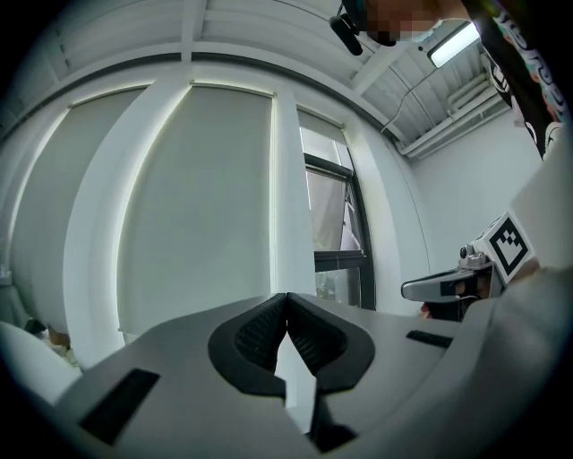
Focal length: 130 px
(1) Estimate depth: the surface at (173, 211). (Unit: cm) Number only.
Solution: 54.9
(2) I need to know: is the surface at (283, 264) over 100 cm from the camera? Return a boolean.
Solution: false
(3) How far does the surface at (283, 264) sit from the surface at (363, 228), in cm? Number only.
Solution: 92.4
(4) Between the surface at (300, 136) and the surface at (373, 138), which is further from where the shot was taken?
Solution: surface at (373, 138)
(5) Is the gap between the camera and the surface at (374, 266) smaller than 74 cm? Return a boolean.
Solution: false
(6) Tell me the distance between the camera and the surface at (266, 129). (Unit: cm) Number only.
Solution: 86.5
